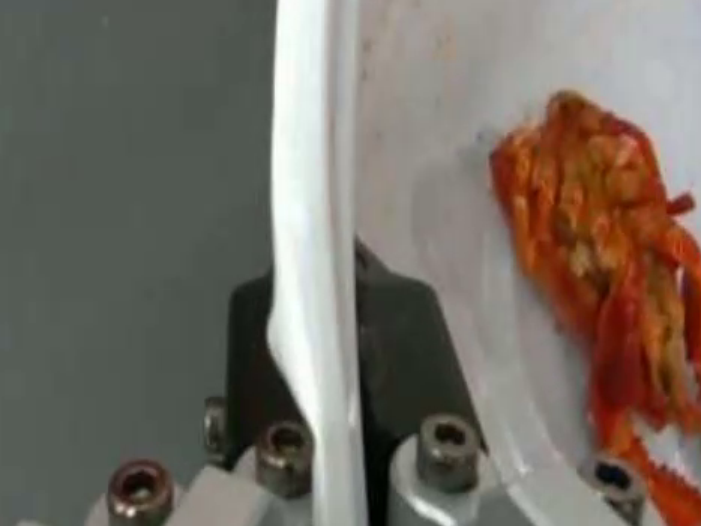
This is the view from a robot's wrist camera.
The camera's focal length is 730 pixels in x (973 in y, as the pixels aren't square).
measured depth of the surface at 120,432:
14 centimetres
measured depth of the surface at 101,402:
14 centimetres
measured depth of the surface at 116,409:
14 centimetres
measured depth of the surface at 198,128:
16 centimetres
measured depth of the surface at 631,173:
17 centimetres
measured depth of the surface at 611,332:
16 centimetres
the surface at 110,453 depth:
14 centimetres
